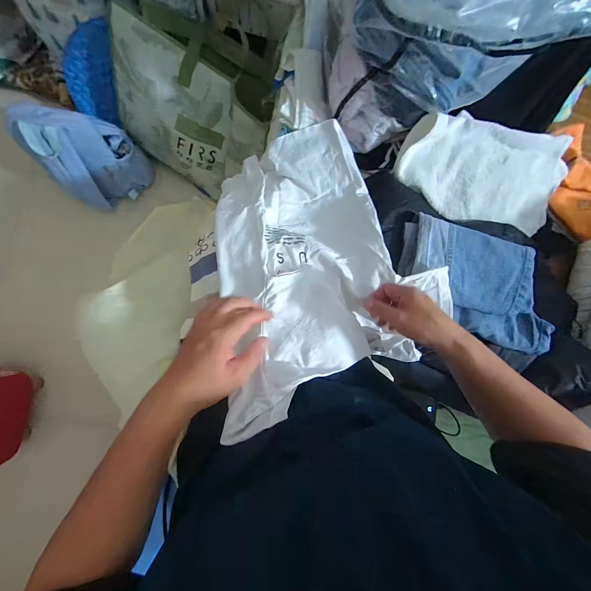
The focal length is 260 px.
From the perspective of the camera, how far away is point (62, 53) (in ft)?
2.422

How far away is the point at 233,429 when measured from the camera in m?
0.287

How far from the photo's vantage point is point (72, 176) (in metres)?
0.772

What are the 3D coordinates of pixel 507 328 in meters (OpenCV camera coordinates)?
(0.359, 0.056, 0.447)

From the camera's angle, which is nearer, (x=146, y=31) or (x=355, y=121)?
(x=355, y=121)

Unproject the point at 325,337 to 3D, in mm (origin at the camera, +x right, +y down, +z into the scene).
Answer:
(42, 59, 376)

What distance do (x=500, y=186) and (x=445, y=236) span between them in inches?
7.35

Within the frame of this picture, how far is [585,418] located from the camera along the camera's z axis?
1.430ft

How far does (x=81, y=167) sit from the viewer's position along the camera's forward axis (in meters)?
0.756

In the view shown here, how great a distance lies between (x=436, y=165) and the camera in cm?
52.2

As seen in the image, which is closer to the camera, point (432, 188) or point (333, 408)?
point (333, 408)

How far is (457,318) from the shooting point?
0.456 meters

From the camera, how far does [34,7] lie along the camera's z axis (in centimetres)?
63.4

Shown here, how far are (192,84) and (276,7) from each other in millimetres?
276

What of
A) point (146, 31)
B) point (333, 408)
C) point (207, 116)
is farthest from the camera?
point (207, 116)

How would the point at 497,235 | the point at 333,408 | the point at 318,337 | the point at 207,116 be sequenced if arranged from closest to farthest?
the point at 333,408 → the point at 318,337 → the point at 497,235 → the point at 207,116

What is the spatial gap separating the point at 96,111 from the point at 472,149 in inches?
43.76

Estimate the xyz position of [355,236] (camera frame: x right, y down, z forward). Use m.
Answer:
(0.113, -0.110, 0.496)

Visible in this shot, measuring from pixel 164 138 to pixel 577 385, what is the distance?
3.686 feet

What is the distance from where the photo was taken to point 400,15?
10.38 inches

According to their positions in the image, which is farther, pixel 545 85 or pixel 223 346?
pixel 545 85

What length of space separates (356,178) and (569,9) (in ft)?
1.032

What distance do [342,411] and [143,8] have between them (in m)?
0.927
